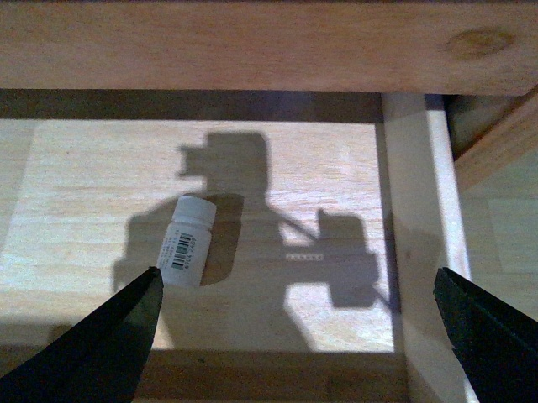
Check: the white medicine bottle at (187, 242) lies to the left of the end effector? Yes.
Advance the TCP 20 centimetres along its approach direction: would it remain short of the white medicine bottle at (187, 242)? No.
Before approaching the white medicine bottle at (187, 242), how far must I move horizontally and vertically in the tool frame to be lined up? Left by 6.0 centimetres; down by 5.6 centimetres.
